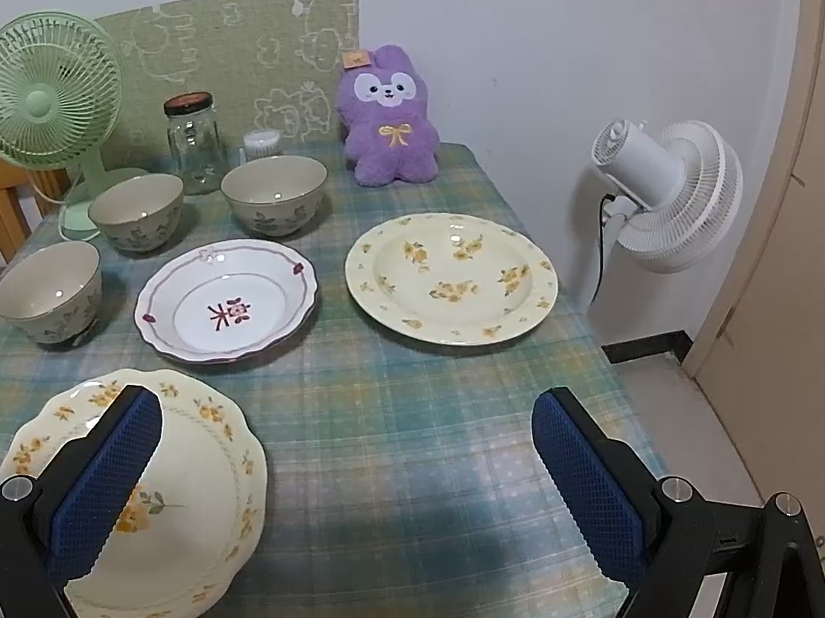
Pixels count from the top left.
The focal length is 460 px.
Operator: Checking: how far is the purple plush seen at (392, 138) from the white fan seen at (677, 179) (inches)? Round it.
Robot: ~19 inches
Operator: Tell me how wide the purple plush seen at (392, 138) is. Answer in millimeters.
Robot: 118 millimeters, roughly.
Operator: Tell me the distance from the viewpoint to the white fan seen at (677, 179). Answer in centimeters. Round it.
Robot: 61 centimeters, roughly.
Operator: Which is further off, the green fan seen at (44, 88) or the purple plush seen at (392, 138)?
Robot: The purple plush is more distant.
